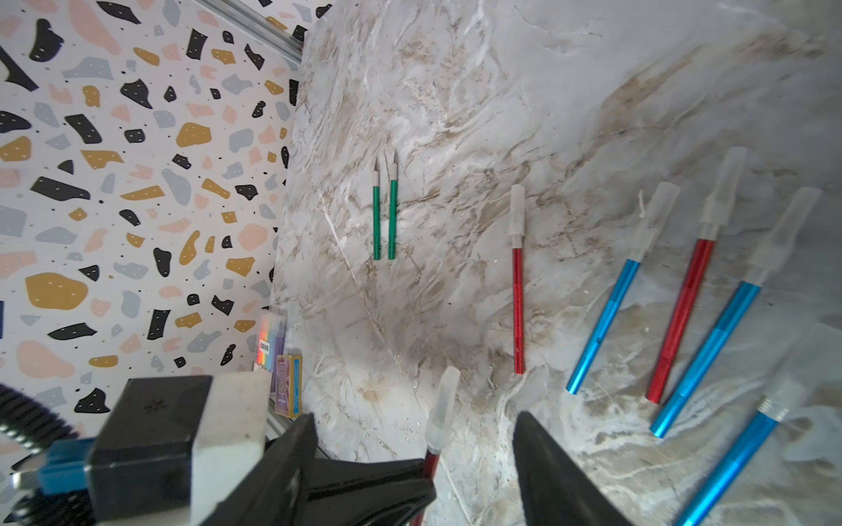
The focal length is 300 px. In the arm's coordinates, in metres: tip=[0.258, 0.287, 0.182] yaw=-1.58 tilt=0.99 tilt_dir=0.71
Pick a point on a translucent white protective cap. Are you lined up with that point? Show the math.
Translucent white protective cap: at (717, 209)
Spot straight below the gripper: (579, 378)
Offset right in the picture ~ 0.082 m
Offset up in the picture ~ 0.091 m
Picture right, in the arm's axes = (cos(yaw), sin(yaw)) = (cos(-1.58), sin(-1.58)) = (-0.009, -1.000)
Picture up, in the arm's axes = (-sin(yaw), cos(yaw)) = (1.000, -0.009)
Move = offset right * picture right + offset up * picture up = 0.082 * (-0.009, -1.000) + 0.091 * (1.000, -0.009) = (0.090, -0.083) m
Target = tip + move = (0.258, 0.287) + (0.090, -0.083) = (0.348, 0.204) m
Length of the move = sqrt(0.090**2 + (-0.083)**2) = 0.122 m
Lined up (within 0.02 m)? 0.122 >= 0.02, so no
